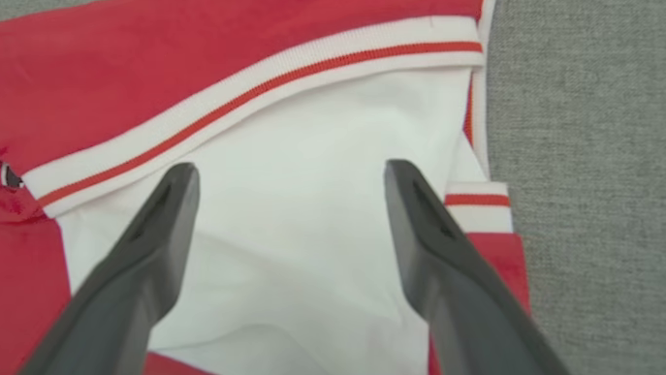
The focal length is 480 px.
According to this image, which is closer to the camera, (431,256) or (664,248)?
(431,256)

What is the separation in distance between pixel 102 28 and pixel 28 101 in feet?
0.144

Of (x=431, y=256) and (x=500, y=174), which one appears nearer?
(x=431, y=256)

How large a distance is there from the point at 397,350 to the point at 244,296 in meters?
0.047

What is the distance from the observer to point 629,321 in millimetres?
147

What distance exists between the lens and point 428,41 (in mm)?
153

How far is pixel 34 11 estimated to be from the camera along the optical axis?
203 millimetres

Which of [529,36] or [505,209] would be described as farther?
[529,36]

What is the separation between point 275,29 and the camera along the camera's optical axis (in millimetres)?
163

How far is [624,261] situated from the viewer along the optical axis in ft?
0.491

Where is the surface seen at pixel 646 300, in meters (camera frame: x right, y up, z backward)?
(0.087, -0.031, -0.147)

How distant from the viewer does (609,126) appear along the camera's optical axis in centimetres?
15.9

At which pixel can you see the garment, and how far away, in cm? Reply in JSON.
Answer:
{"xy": [272, 245], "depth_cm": 15.0}

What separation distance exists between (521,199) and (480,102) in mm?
33

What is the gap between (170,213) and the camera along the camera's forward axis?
8.5 centimetres

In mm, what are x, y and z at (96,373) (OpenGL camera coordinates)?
(-32, -25, -62)

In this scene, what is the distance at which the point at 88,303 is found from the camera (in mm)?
68

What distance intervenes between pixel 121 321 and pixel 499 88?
0.140 m
